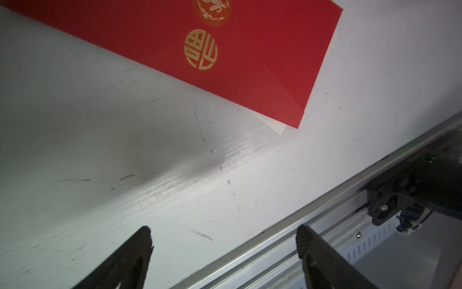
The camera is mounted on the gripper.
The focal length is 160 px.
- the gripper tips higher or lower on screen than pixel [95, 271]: Higher.
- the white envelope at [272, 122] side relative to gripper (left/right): Right.
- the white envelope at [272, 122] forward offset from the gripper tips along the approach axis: 8.8cm.
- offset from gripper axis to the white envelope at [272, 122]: 4.4cm right; 3.2cm up.
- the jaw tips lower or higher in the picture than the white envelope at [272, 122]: Lower.
